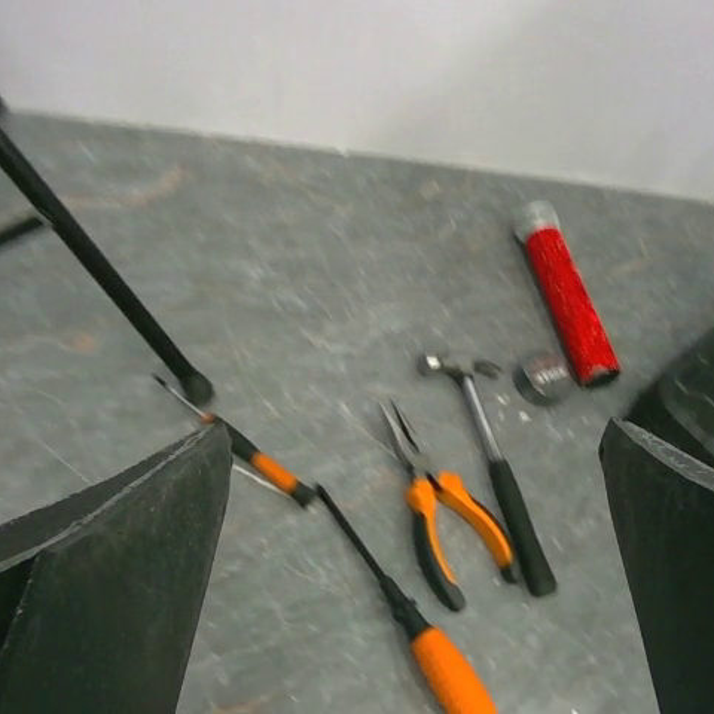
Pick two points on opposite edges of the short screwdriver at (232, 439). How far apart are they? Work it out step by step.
Physical span ≈ 14.4 cm
Endpoints: (152, 375), (311, 502)
Span in pixels = √((311 − 152)² + (502 − 375)²) = 203 px
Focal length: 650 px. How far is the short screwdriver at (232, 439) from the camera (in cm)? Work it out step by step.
Distance from the camera = focal length × physical span / span in pixels = 650 × 14.4 / 203 = 46.1 cm
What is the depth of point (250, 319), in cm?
51.7
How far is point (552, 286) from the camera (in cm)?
64.6
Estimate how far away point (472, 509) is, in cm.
46.4
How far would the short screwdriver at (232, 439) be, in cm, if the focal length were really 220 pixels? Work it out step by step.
Distance from the camera = focal length × physical span / span in pixels = 220 × 14.4 / 203 = 15.6 cm
